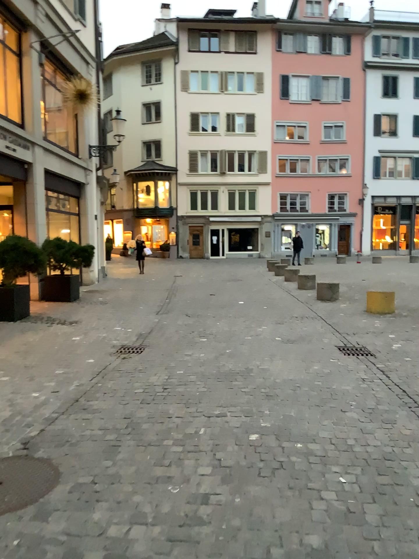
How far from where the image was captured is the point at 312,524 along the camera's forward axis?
2.27 metres

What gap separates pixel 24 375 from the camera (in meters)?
4.97

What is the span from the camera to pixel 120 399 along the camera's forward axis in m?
4.25

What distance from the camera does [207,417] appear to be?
3748 millimetres

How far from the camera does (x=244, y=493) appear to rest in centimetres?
256

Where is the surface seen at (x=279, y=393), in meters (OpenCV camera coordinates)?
(0.66, 1.11, 4.32)

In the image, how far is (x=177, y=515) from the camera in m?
2.37

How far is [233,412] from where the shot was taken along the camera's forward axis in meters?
3.83

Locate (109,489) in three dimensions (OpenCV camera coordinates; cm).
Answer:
(-57, 123, 266)

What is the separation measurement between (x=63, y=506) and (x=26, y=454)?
83cm

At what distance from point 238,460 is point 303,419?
35.5 inches

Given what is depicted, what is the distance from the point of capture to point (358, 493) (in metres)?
2.55

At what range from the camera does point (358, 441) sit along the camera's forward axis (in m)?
3.26

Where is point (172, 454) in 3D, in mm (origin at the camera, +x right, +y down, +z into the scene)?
(-240, 1196, 3086)
